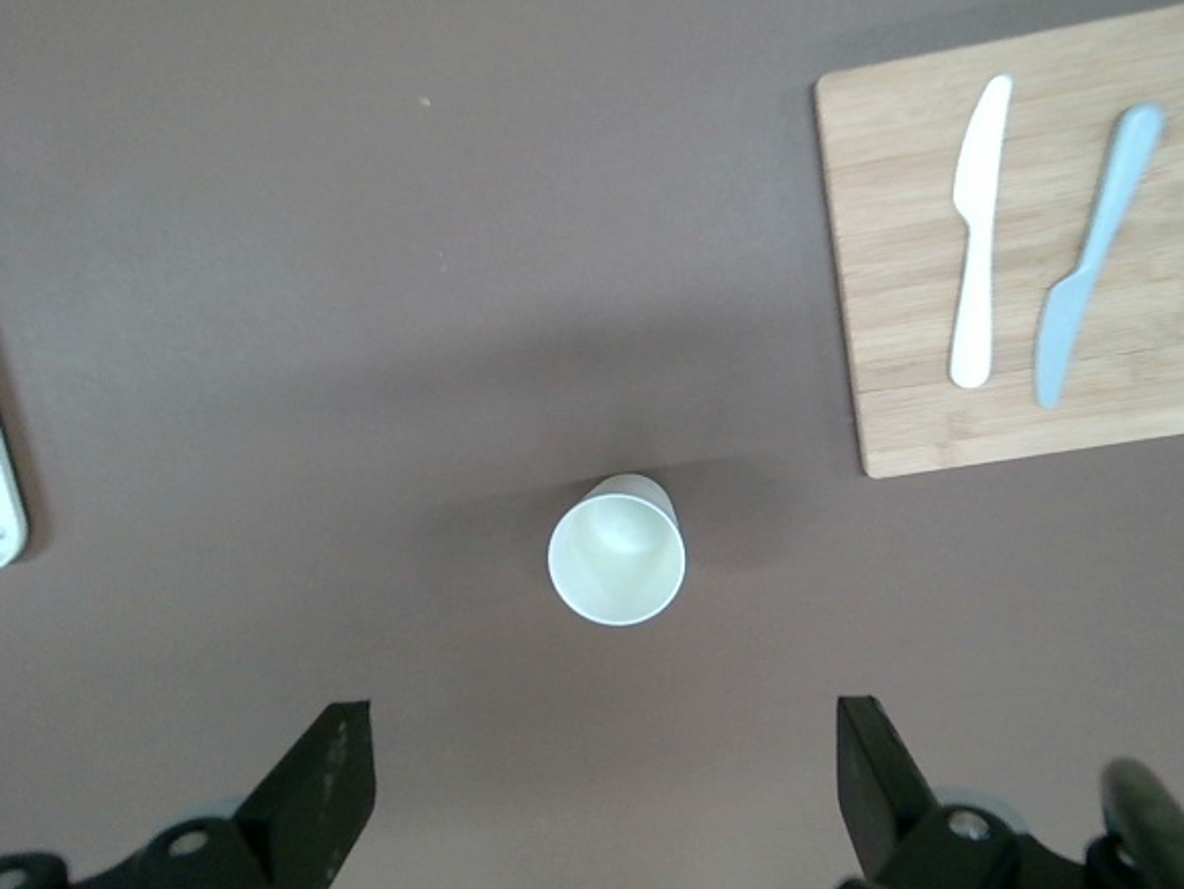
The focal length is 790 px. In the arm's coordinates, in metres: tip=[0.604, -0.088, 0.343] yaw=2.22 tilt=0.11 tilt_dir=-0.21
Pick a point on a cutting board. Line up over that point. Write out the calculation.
Cutting board: at (1142, 378)
Where the gripper would land: (680, 415)
Gap right in the image ≈ 0.276 m
Gap up in the image ≈ 0.025 m
Image right, in the arm's axes = (cos(yaw), sin(yaw)) = (cos(2.22), sin(2.22)) = (-0.605, 0.797)
Image up, in the arm's axes = (-sin(yaw), cos(yaw)) = (-0.797, -0.605)
Move = gap right × image right + gap up × image up = 0.276 × (-0.605, 0.797) + 0.025 × (-0.797, -0.605) = (-0.187, 0.205) m
Target = tip + move = (0.604, -0.088) + (-0.187, 0.205) = (0.417, 0.117) m
Length of the move = √((-0.187)² + 0.205²) = 0.277 m
Lined up before the move (within 0.02 m)? 0.277 ≥ 0.02, so no
